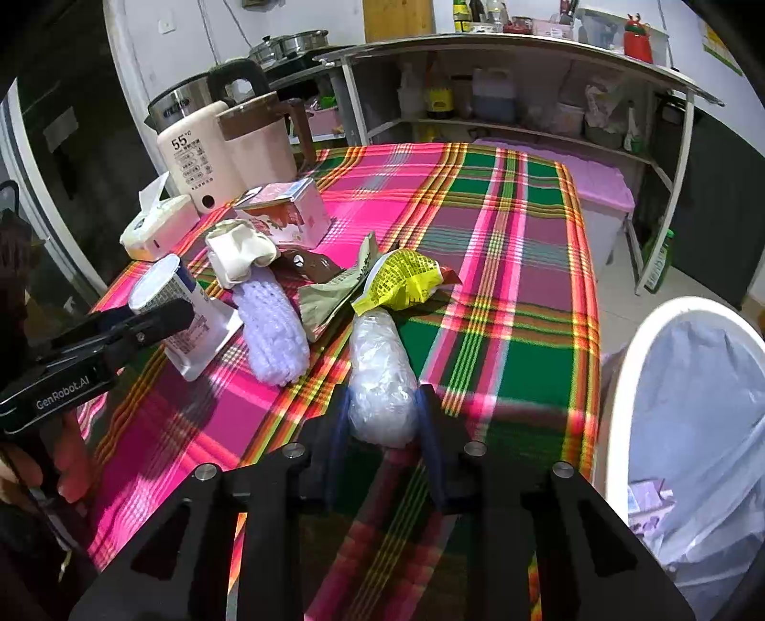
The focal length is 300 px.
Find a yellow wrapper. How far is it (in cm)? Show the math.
Pixel: (401, 282)
Edge pixels: (352, 306), (436, 261)
Span in pixels = √((436 − 352)² + (306 − 261)²) = 95 px
Real span ≈ 4.9 cm
Depth = focal length × real span ÷ span in pixels = 300 × 4.9 ÷ 95 = 15.5 cm
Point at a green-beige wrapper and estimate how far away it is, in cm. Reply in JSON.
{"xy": [330, 296], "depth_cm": 16.4}
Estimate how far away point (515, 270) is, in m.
0.175
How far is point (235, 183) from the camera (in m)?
0.363
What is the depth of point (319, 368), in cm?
15.7
